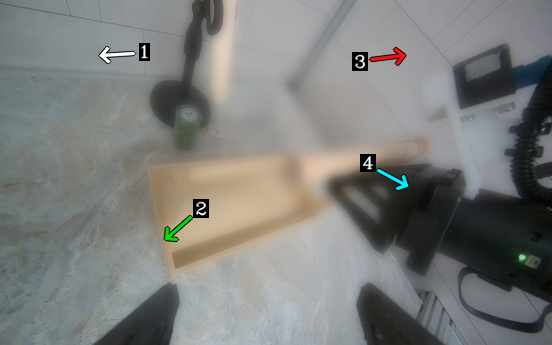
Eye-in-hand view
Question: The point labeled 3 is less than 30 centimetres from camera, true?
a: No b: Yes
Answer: a: No

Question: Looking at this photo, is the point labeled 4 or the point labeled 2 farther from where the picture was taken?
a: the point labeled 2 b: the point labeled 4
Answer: a: the point labeled 2

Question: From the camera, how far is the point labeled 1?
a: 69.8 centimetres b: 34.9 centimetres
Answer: b: 34.9 centimetres

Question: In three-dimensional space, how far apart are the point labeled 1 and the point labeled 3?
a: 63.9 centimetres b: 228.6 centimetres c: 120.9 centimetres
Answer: a: 63.9 centimetres

